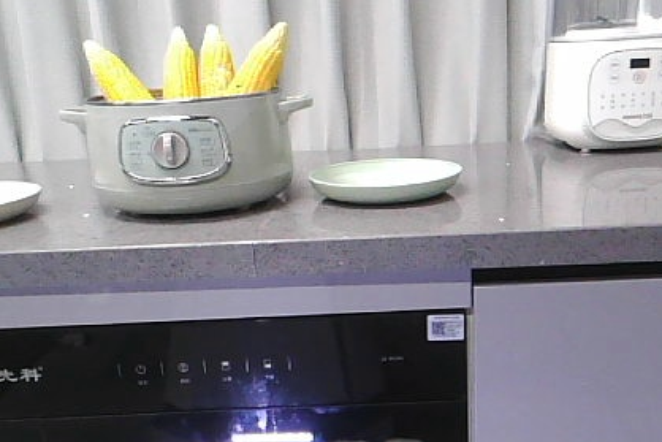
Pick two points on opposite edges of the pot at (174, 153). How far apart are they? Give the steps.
Real size ≈ 23.4 cm
Endpoints: (89, 157), (290, 148)
Size in pixels = √((290 - 89)² + (157 - 148)²) = 201 px
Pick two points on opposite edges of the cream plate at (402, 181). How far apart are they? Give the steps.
Real size ≈ 17.6 cm
Endpoints: (311, 181), (455, 181)
Size in pixels = 455 - 311 = 144 px
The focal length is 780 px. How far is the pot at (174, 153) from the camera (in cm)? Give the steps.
Distance = focal length · real size / size in pixels = 780 · 23.4 / 201 = 90.8 cm
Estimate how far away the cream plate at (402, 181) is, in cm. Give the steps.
Distance = focal length · real size / size in pixels = 780 · 17.6 / 144 = 95.3 cm
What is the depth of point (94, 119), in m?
0.90
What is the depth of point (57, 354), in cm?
86.9
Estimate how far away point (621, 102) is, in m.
1.17
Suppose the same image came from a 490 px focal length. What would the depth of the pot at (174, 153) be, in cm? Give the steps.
Distance = focal length · real size / size in pixels = 490 · 23.4 / 201 = 57.0 cm
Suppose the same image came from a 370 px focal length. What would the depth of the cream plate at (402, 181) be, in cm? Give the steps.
Distance = focal length · real size / size in pixels = 370 · 17.6 / 144 = 45.2 cm
